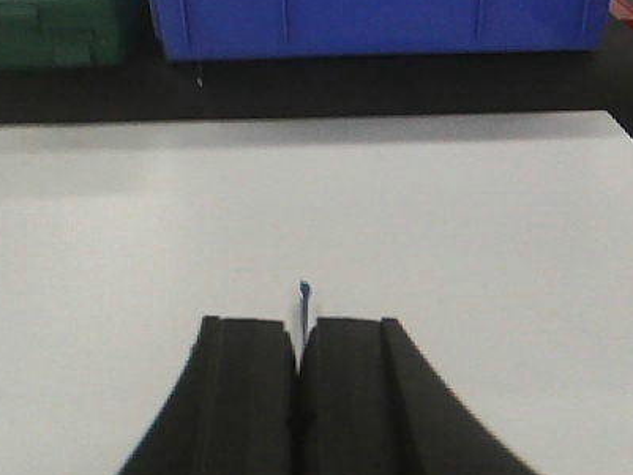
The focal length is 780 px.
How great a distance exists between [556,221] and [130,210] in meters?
0.320

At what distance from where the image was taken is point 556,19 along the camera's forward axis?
746 millimetres

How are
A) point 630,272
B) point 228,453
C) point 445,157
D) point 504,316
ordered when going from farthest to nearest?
1. point 445,157
2. point 630,272
3. point 504,316
4. point 228,453

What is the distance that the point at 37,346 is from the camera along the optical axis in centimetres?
46.7

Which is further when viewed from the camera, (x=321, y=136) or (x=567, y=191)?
(x=321, y=136)

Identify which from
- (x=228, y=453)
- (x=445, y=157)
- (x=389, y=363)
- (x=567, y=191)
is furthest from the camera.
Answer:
(x=445, y=157)

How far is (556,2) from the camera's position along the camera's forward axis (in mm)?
738

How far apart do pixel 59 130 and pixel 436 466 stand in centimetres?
71.9

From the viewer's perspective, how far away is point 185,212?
1.970 ft

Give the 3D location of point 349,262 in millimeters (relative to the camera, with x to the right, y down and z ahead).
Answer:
(22, 17, 535)

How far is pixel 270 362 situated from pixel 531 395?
1.126ft

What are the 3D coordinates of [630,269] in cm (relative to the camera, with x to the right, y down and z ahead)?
(20.4, 2.0, 51.9)

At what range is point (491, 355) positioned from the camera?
44.9 centimetres

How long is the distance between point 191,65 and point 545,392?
50.2 centimetres

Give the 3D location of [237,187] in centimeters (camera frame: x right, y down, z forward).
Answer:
(-6.4, -4.1, 63.4)

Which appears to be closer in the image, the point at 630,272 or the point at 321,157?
the point at 630,272

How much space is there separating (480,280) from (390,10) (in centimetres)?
34.3

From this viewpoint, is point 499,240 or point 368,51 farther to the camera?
point 368,51

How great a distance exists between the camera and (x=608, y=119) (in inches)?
28.61

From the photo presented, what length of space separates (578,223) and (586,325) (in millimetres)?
122

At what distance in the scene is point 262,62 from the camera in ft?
2.569

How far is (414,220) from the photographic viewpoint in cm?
58.2

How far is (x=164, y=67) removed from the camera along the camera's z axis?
77.9 centimetres
